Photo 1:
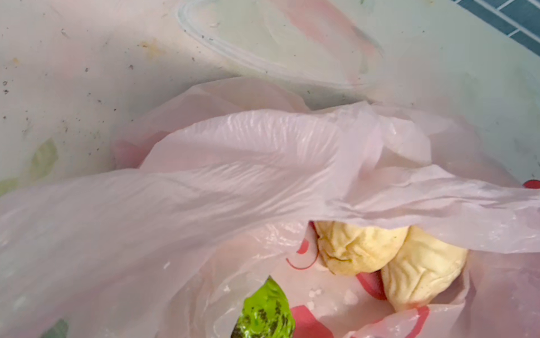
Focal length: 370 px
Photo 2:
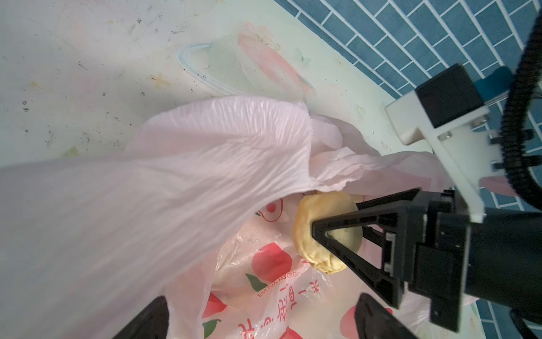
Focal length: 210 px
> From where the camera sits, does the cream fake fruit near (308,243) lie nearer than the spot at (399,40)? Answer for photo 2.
Yes.
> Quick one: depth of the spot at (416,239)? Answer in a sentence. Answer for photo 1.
The range from the camera to the spot at (416,239) is 32.2 centimeters.
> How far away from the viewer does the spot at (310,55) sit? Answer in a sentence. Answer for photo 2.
The camera's distance to the spot at (310,55) comes out to 49.3 centimeters.
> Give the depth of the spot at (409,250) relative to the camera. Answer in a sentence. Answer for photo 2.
Seen from the camera, the spot at (409,250) lies at a depth of 12.3 centimeters.
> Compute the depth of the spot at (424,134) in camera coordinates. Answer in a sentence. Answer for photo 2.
The camera's distance to the spot at (424,134) comes out to 13.3 centimeters.
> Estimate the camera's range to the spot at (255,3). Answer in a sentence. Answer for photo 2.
The spot at (255,3) lies at roughly 44.1 centimeters from the camera.
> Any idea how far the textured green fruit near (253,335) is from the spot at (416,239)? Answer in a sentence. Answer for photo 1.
The textured green fruit near (253,335) and the spot at (416,239) sit about 16.5 centimeters from each other.
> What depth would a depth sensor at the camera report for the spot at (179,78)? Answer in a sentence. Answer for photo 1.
The spot at (179,78) appears at a camera distance of 32.4 centimeters.
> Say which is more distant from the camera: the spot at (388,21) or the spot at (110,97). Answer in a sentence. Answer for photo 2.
Of the spot at (388,21) and the spot at (110,97), the more remote from the camera is the spot at (388,21).
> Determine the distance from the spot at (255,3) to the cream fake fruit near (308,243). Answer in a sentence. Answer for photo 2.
The distance of the spot at (255,3) from the cream fake fruit near (308,243) is about 46.1 centimeters.
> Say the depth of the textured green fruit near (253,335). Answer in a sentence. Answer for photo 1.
The estimated depth of the textured green fruit near (253,335) from the camera is 21.4 centimeters.
